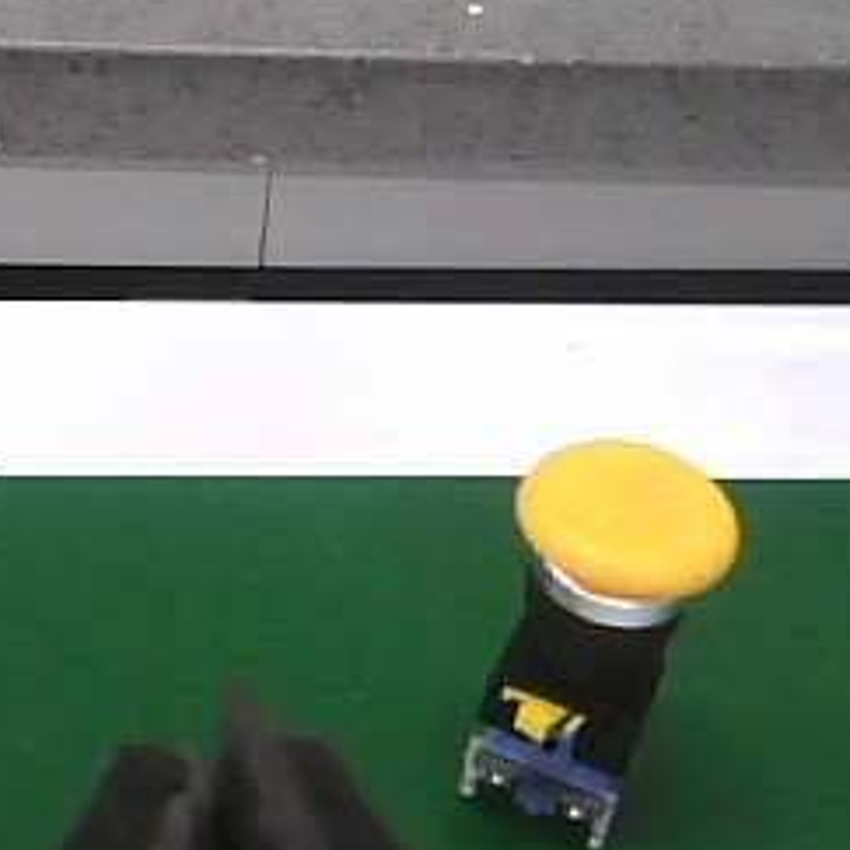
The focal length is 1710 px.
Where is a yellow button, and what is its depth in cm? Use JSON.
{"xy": [617, 515], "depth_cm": 30.8}
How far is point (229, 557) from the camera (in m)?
0.39
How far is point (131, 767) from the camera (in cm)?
11.5
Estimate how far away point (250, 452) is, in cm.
52.8
